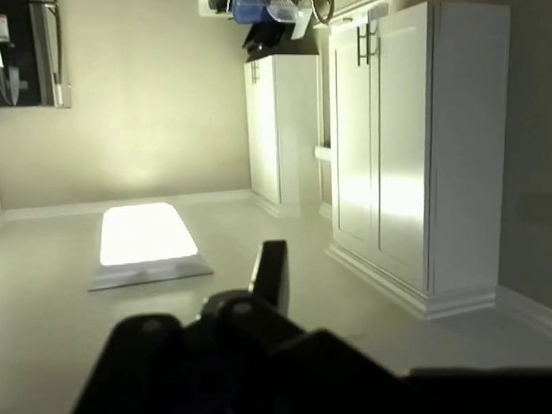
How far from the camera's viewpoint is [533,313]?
6.233 ft

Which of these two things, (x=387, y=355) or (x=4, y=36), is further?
(x=4, y=36)

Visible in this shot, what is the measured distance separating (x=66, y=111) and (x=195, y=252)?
1.71 metres

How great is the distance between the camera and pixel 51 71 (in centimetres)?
308.4

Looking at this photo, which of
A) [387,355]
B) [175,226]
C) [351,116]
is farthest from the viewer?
[175,226]

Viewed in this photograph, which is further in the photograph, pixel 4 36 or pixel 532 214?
pixel 4 36

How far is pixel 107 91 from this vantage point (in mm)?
3840

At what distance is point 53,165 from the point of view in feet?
12.71

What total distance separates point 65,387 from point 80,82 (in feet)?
8.71

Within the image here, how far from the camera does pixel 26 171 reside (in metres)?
3.83

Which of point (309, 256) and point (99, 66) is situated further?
point (99, 66)

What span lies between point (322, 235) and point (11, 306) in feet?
5.80

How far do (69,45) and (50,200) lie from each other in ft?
3.65

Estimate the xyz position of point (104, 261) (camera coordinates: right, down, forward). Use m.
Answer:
(-0.861, 0.276, 2.695)

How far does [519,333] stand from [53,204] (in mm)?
3316

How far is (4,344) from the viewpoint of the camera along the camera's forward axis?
1.96 metres

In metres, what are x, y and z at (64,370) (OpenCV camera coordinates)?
(-0.688, 0.539, 1.754)

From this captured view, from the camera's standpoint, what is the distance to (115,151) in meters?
3.98

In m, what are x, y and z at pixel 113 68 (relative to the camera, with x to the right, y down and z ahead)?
(-1.149, -0.991, 3.809)

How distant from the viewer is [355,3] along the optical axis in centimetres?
269.0

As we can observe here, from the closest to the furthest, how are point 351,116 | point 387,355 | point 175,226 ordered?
point 387,355 → point 351,116 → point 175,226

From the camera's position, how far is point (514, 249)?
1.95 m

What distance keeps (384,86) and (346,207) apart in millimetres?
775
